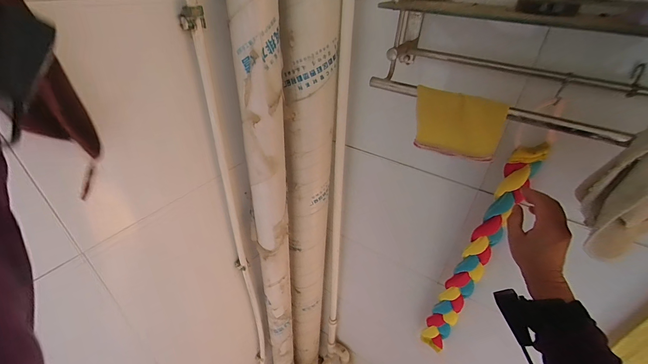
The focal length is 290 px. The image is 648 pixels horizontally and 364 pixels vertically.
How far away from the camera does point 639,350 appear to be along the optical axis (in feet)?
1.836

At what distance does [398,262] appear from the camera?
79.8cm

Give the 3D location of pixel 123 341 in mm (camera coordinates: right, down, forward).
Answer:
(-523, 416, 754)

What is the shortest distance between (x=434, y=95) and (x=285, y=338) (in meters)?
0.878

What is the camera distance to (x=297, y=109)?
556 mm

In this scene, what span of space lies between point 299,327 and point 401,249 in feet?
1.733

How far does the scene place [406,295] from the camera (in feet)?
2.825

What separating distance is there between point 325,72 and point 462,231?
1.491 ft

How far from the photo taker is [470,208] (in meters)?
0.601

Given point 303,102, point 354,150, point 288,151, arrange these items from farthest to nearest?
1. point 354,150
2. point 288,151
3. point 303,102

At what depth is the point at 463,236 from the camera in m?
0.655

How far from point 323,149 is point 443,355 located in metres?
0.762

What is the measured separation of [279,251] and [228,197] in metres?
0.199

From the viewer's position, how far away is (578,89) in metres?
0.370

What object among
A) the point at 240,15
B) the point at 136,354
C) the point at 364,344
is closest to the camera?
the point at 240,15

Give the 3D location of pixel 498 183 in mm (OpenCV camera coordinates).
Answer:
(316, 3, 525)

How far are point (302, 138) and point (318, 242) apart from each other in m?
0.343

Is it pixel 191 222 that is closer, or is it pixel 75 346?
pixel 75 346

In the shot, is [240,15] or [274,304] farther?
[274,304]

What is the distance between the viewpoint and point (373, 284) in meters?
0.912

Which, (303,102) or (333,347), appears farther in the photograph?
(333,347)

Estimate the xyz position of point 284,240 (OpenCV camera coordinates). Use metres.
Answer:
(-0.095, 0.140, 0.696)

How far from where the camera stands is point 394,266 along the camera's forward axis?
2.687 feet
